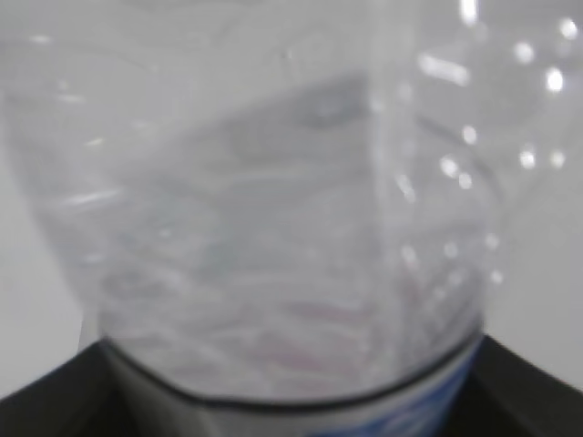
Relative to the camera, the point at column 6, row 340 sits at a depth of 38 centimetres.
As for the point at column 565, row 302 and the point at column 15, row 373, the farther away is the point at column 15, row 373.
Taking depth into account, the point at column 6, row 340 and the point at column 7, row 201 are 12 centimetres apart.
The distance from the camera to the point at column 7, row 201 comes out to 40 centimetres.
